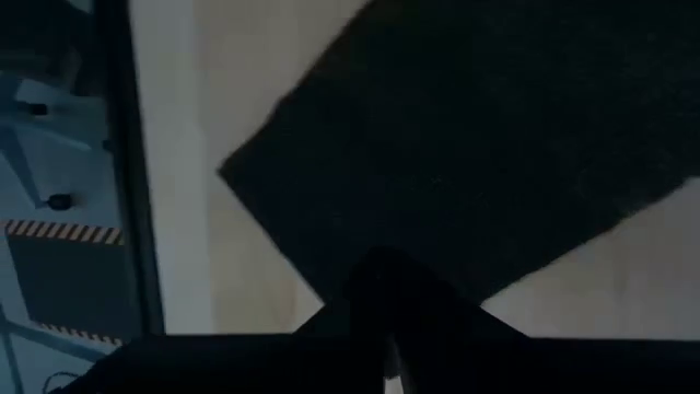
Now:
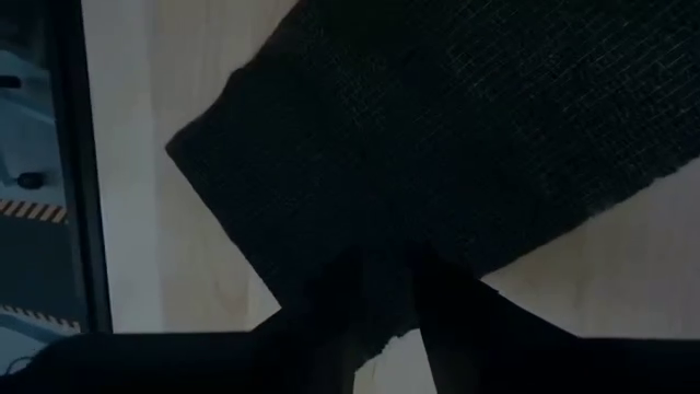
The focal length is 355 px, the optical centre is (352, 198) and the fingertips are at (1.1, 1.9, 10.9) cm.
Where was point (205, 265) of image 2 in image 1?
[253, 275]
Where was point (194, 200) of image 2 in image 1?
[244, 217]
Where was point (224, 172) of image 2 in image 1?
[275, 191]
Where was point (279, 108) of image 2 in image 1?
[326, 129]
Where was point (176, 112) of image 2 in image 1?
[224, 137]
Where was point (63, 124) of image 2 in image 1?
[118, 147]
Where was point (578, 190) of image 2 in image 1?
[611, 194]
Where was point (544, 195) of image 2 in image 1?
[578, 198]
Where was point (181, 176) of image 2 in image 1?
[232, 196]
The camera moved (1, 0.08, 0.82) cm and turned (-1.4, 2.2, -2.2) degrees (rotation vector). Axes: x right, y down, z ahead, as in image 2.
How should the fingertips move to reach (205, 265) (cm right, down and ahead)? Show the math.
In image 1: (253, 275)
Lens distortion: small
With the camera's turn undone = (253, 275) rotated by (1.4, -2.2, 2.2) degrees = (236, 263)
Shift in x = 236 - 205 = 31 px
Pixels from centre = 236 - 352 = -116 px
Depth = (focal length * move right - pixels from centre * move ahead) / shift = (355 * 1 - (-116) * 0.82) / 31 = (355 - (-95.12)) / 31 = 450.12 / 31 = 14.5 cm
Right of the camera = (x - centre x) * depth / focal length = (205 - 352) * 14.5 / 355 = -6.0 cm
Down from the camera = (y - centre y) * depth / focal length = (265 - 198) * 14.5 / 355 = 2.7 cm
Offset = (right, down, depth) - fingertips = (-6.0, 2.7, 14.5) - (1.1, 1.9, 10.9) = (-7.1, 0.8, 3.6) cm
Between the fingers? no
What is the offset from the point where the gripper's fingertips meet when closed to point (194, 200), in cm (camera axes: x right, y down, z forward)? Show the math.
In image 1: (244, 217)
Lens distortion: small
With the camera's turn undone = (244, 217) rotated by (1.4, -2.2, 2.2) degrees = (229, 204)
Shift in x = 229 - 194 = 35 px
Pixels from centre = 229 - 352 = -123 px
Depth = (focal length * move right - pixels from centre * move ahead) / shift = (355 * 1 - (-123) * 0.82) / 35 = (355 - (-100.86)) / 35 = 455.86 / 35 = 13.0 cm
Right of the camera = (x - centre x) * depth / focal length = (194 - 352) * 13.0 / 355 = -5.8 cm
Down from the camera = (y - centre y) * depth / focal length = (200 - 198) * 13.0 / 355 = 0.1 cm
Offset = (right, down, depth) - fingertips = (-5.8, 0.1, 13.0) - (1.1, 1.9, 10.9) = (-6.9, -1.8, 2.1) cm
Between the fingers? no
